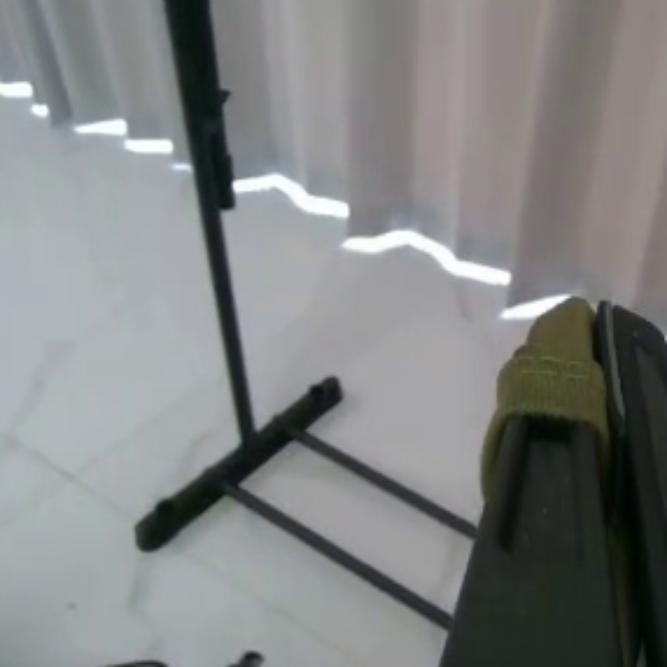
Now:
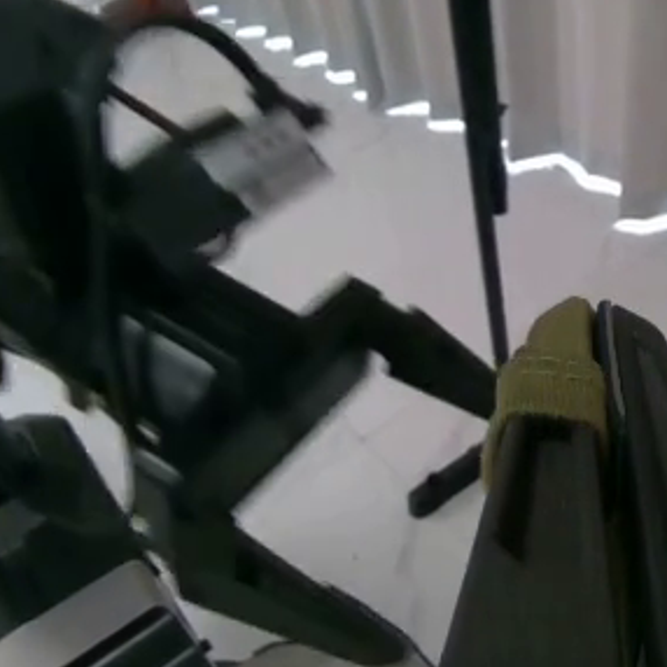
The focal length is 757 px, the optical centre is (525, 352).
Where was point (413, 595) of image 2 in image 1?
[151, 632]
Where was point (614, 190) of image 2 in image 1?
[339, 210]
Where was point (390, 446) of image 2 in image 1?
[107, 479]
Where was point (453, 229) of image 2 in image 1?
[165, 244]
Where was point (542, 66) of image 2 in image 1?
[255, 83]
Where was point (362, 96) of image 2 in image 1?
[43, 111]
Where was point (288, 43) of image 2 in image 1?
out of view
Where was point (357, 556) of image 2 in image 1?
[76, 605]
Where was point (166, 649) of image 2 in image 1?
out of view
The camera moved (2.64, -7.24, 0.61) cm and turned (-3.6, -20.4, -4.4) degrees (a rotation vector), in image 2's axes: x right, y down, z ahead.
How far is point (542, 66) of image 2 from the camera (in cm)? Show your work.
Same point in image 1: (255, 83)
Lens distortion: small
Without the rotation = (255, 83) rotated by (3.6, 20.4, 4.4) degrees = (554, 35)
Shift in y = 35 - 66 = -31 px
Pixels from centre = 35 - 352 = -317 px
Depth = (focal length * move down - pixels from centre * move ahead) / shift = (757 * (-7.24) - (-317) * 0.61) / (-31) = (-5480.68 - (-193.37)) / (-31) = -5287.31 / (-31) = 170.6 cm
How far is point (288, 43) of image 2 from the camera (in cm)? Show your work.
Same point in image 1: out of view, so can't triangulate
Estimated depth ≈ 242.2 cm
